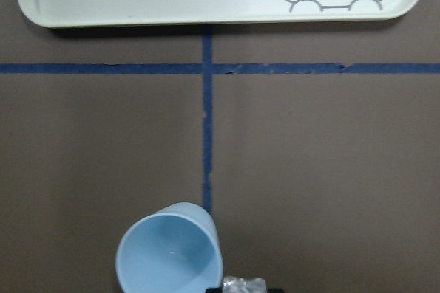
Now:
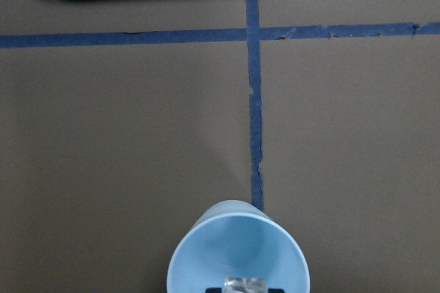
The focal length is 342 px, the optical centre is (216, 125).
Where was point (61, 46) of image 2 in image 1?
[54, 73]
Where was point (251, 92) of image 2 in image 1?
[204, 116]
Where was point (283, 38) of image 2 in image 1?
[231, 72]
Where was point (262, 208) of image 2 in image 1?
[210, 209]
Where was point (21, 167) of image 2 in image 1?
[20, 169]
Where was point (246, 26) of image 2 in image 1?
[202, 62]
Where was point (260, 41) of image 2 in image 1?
[213, 75]
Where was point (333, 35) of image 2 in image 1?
[272, 72]
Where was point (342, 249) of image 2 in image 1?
[273, 248]
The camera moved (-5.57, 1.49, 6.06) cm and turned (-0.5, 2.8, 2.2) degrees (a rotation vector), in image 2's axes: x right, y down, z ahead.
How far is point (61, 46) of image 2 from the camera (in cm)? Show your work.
Match in image 1: (54, 73)
Lens distortion: small
Without the rotation = (54, 73) rotated by (0.5, -2.8, -2.2) degrees = (31, 75)
Parallax in x = 31 - 61 = -30 px
Pixels from centre = 31 - 216 = -185 px
Depth = (focal length * move right - pixels from centre * move ahead) / parallax = (342 * (-5.57) - (-185) * 6.06) / (-30) = (-1904.94 - (-1121.1)) / (-30) = -783.84 / (-30) = 26.1 cm
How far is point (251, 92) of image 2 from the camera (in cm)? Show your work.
Match in image 1: (204, 116)
Lens distortion: small
Without the rotation = (204, 116) rotated by (0.5, -2.8, -2.2) degrees = (187, 114)
Parallax in x = 187 - 251 = -64 px
Pixels from centre = 187 - 216 = -29 px
Depth = (focal length * move right - pixels from centre * move ahead) / parallax = (342 * (-5.57) - (-29) * 6.06) / (-64) = (-1904.94 - (-175.74)) / (-64) = -1729.2 / (-64) = 27.0 cm
